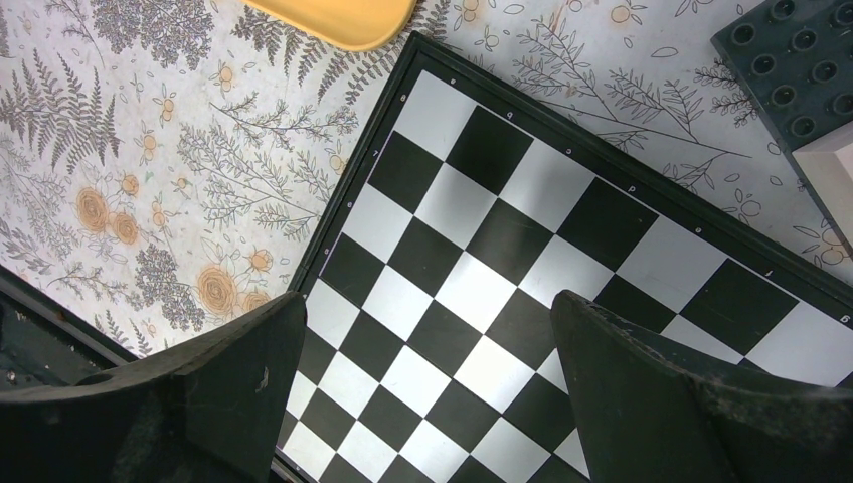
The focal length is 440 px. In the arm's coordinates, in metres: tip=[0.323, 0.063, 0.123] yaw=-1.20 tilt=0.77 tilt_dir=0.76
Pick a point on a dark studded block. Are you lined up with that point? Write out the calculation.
Dark studded block: pixel (795, 60)
Where the gripper would land if it went straight down: (491, 249)
Offset right in the picture ≈ 0.131 m
Offset up in the picture ≈ 0.091 m
Picture right, in the arm's axes = (cos(yaw), sin(yaw)) = (cos(-1.20), sin(-1.20)) = (0.362, -0.932)
Picture up, in the arm's axes = (-sin(yaw), cos(yaw)) = (0.932, 0.362)
Move = offset right × picture right + offset up × picture up = 0.131 × (0.362, -0.932) + 0.091 × (0.932, 0.362) = (0.132, -0.089) m
New position = tip + move = (0.323, 0.063) + (0.132, -0.089) = (0.455, -0.026) m
Length of the move = √(0.132² + (-0.089)²) = 0.159 m
Lined up (within 0.02 m)? 0.159 ≥ 0.02, so no
